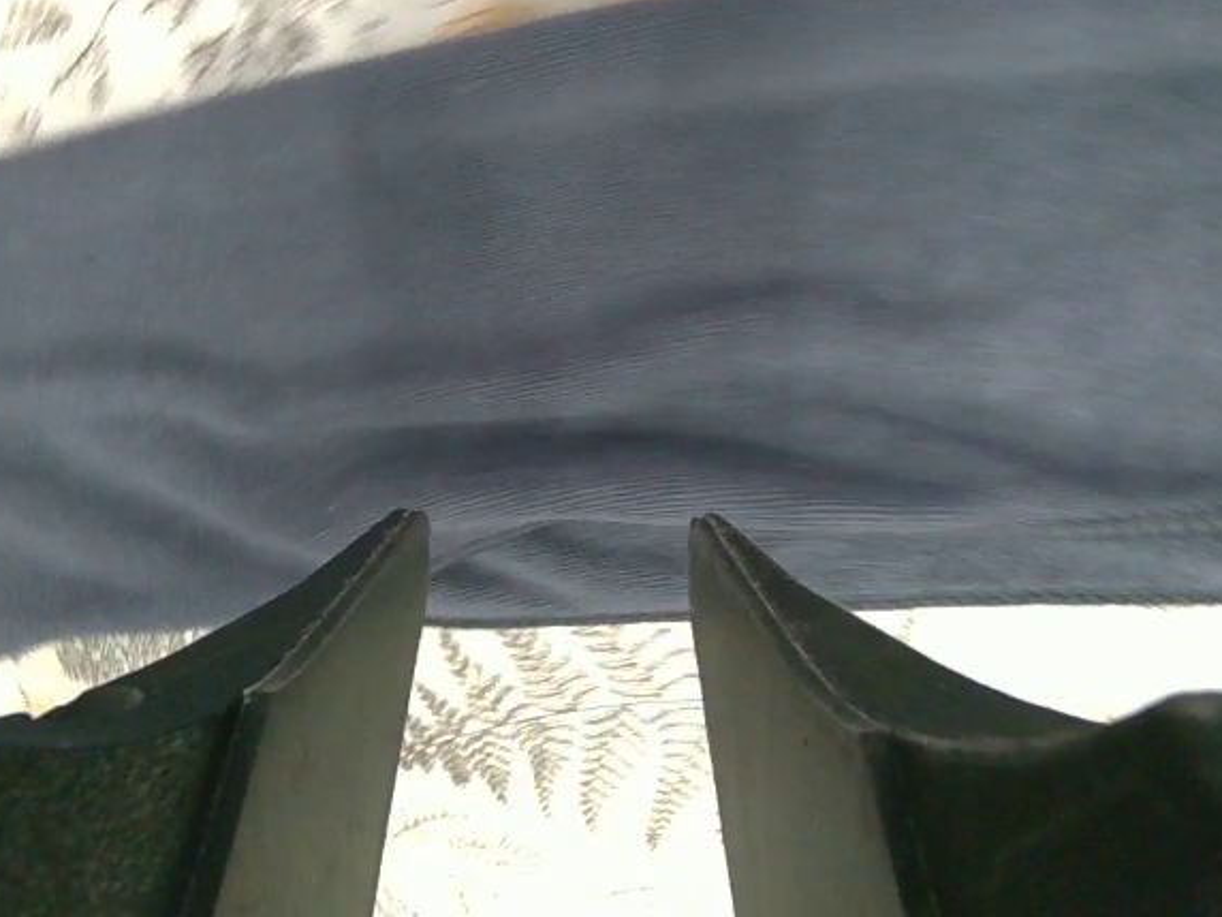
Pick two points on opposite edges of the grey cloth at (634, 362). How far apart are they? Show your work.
Physical size ≈ 14.6 cm
Edges: (622, 8), (644, 617)
Apparent size = sqrt((644 - 622)^2 + (617 - 8)^2) = 609 px
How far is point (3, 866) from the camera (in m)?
0.045
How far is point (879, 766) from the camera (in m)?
0.060
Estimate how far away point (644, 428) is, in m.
0.223
